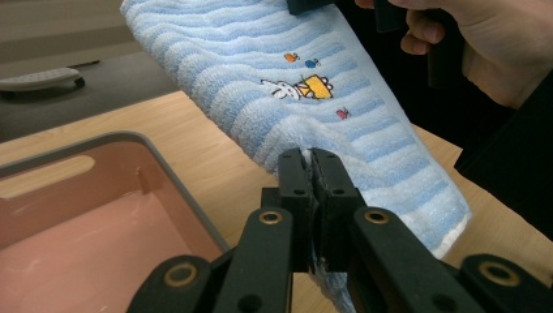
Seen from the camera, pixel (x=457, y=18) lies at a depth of 173 mm.
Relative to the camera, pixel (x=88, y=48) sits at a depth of 1219 mm.
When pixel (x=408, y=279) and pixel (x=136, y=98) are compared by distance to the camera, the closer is pixel (x=408, y=279).
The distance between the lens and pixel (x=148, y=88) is 1707 mm.
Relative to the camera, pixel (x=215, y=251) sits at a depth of 222 mm.
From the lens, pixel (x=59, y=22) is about 1106 mm away.
